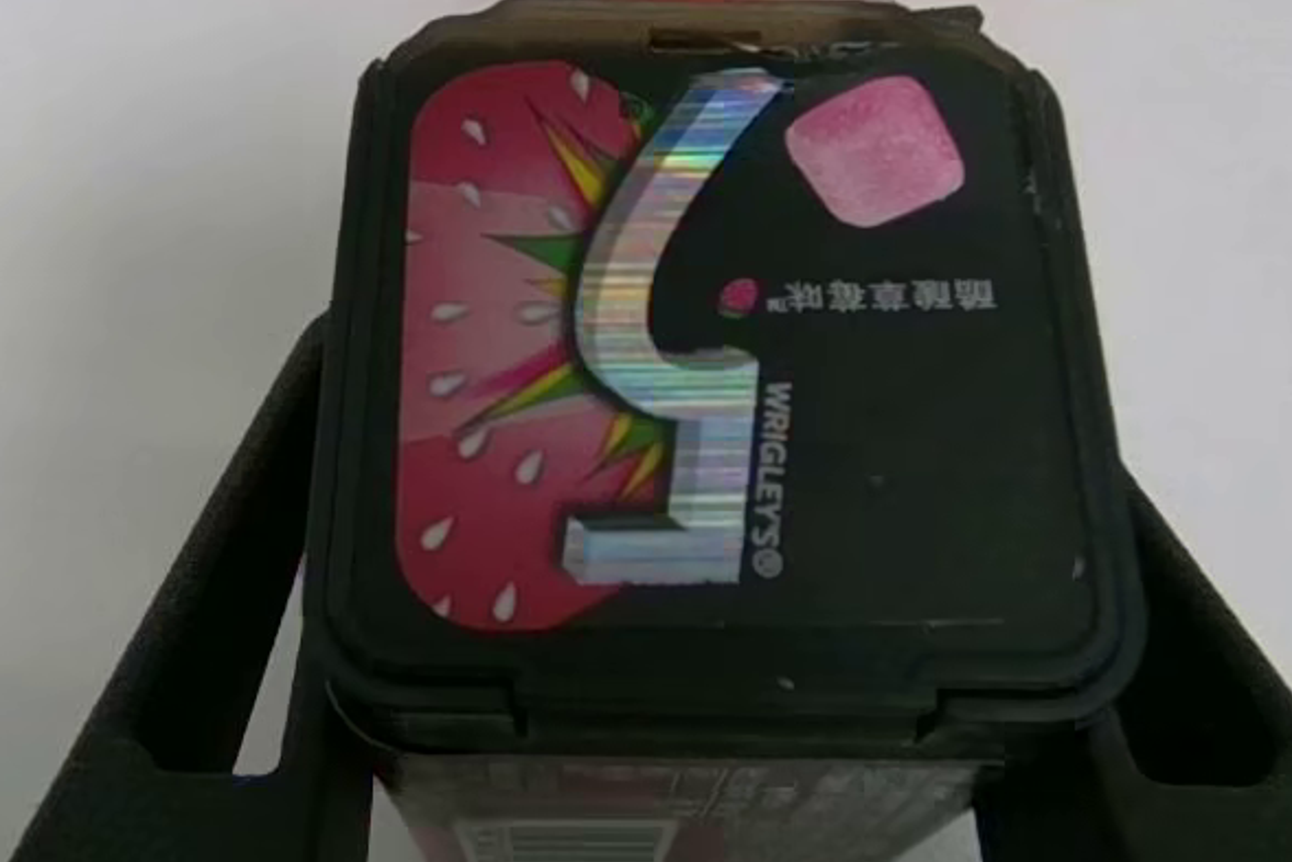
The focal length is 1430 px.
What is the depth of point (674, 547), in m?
0.080
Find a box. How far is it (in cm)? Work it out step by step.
Position in the image: (722, 556)
Endpoints: (319, 446), (1115, 458)
Apparent span = sqrt((1115 - 319)^2 + (458 - 446)^2) = 796 px
True span: about 4.6 cm
Depth = focal length * true span / apparent span = 1430 * 4.6 / 796 = 8.3 cm
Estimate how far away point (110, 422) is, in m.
0.166
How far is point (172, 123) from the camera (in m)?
0.180
